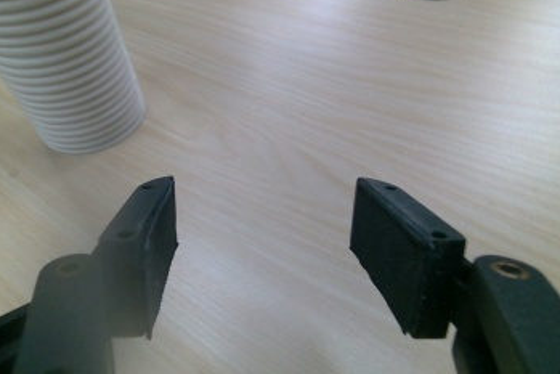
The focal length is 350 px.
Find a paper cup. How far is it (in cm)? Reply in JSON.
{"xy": [45, 32], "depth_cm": 16.0}
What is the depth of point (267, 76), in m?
0.261
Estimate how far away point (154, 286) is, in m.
0.081
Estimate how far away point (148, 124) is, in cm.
23.7
